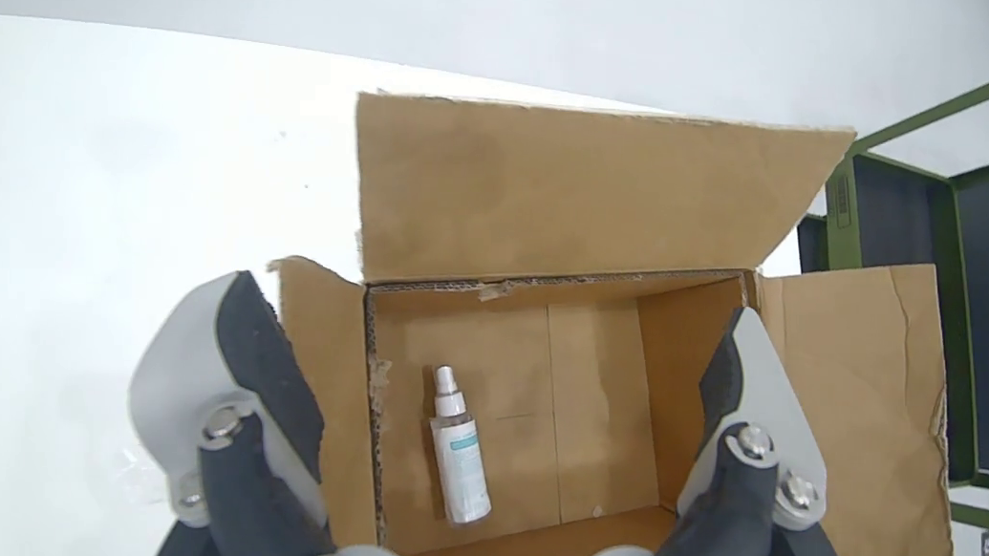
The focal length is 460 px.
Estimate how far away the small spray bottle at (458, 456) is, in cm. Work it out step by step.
Actual span ≈ 13.5 cm
Edges: (442, 366), (471, 521)
Span in pixels = sqrt((471 - 442)^2 + (521 - 366)^2) = 158 px
Depth = focal length * actual span / span in pixels = 460 * 13.5 / 158 = 39.3 cm
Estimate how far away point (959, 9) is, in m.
1.967
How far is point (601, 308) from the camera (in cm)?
49.1
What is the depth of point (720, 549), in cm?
6.3
